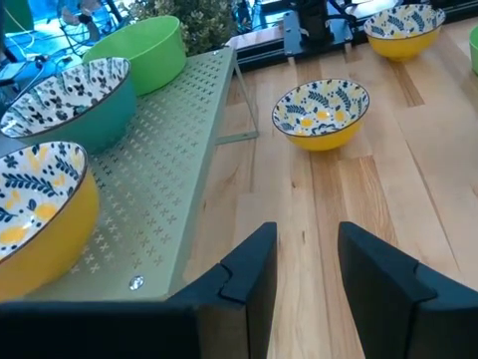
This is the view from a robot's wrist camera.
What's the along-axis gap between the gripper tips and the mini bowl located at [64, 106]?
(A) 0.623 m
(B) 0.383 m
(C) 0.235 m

C

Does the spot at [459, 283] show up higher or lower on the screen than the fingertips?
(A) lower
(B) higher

A

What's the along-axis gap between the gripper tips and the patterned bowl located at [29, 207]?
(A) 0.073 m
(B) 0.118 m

B

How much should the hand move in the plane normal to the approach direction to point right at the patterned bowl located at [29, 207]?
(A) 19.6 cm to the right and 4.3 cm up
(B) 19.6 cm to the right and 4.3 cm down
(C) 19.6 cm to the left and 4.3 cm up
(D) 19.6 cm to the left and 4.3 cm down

D

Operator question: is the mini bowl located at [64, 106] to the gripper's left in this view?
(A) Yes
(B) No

A

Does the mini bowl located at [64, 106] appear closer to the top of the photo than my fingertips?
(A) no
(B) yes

B

